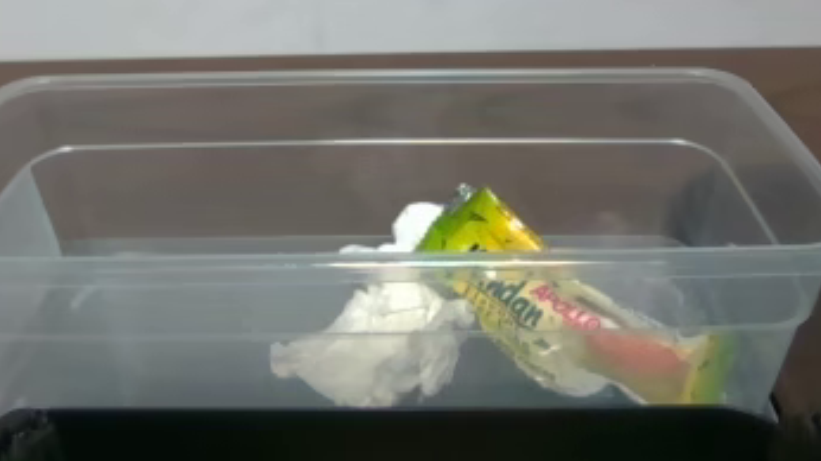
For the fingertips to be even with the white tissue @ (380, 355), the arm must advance 0.127 m.
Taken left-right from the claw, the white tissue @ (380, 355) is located 0.011 m to the left.
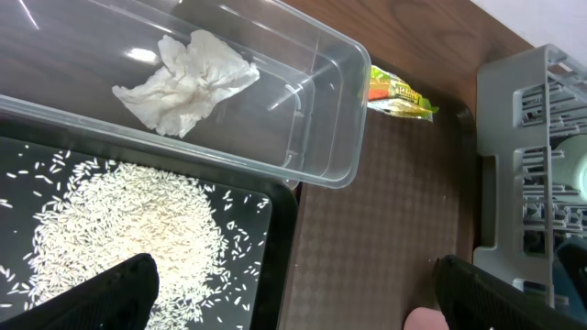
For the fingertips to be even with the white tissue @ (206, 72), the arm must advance 0.210 m.
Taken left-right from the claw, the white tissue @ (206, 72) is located 0.081 m to the left.
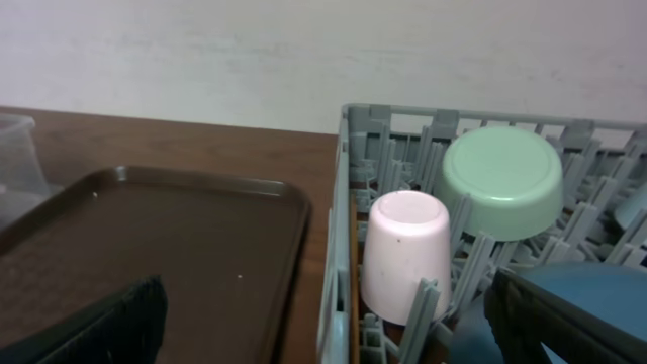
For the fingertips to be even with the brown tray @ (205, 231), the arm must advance 0.237 m.
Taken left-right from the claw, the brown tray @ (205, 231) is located 0.130 m to the left.
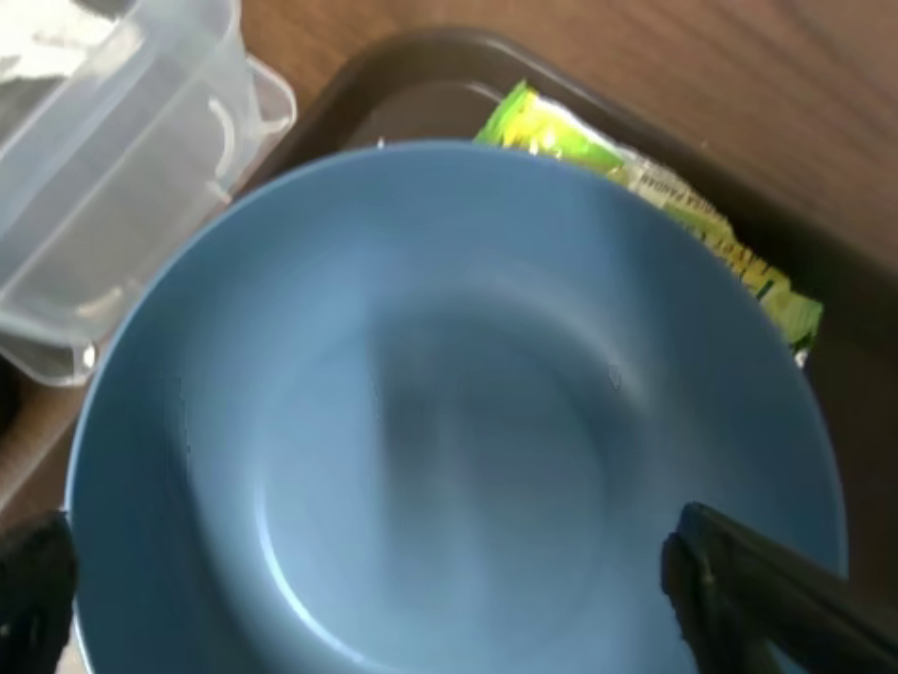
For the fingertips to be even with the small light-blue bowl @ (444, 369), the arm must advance 0.120 m.
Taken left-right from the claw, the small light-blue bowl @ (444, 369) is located 0.029 m to the right.
